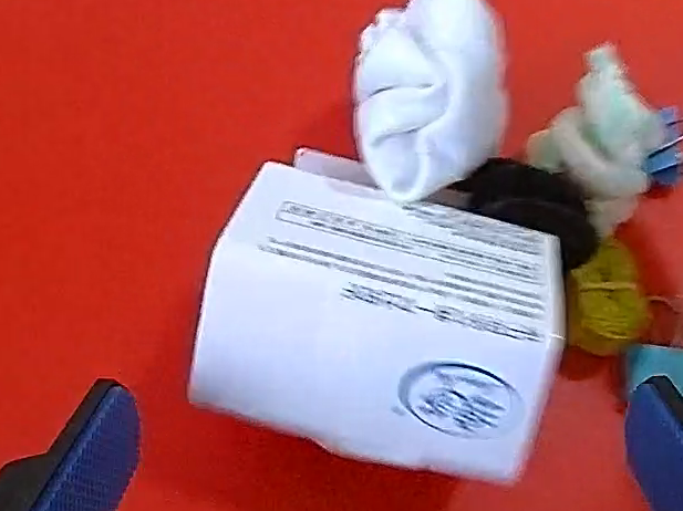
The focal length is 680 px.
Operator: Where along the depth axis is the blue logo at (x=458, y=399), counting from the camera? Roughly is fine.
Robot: 12 centimeters.
